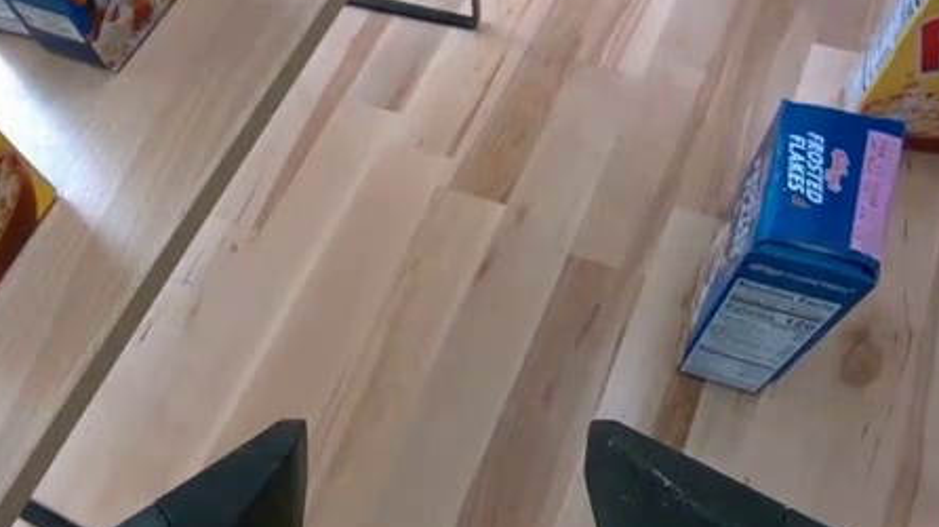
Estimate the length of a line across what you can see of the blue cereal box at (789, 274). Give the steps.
Actual span: about 12.4 cm
Endpoints: (760, 386), (833, 111)
Apparent span = sqrt((833 - 760)^2 + (386 - 111)^2) = 285 px
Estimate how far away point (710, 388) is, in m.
0.341
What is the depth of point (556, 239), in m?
0.389
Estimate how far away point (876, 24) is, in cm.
41.9
